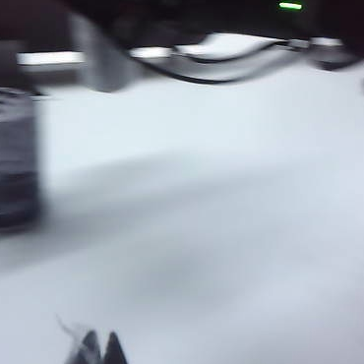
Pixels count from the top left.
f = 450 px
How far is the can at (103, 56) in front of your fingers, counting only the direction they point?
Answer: 33.9 centimeters
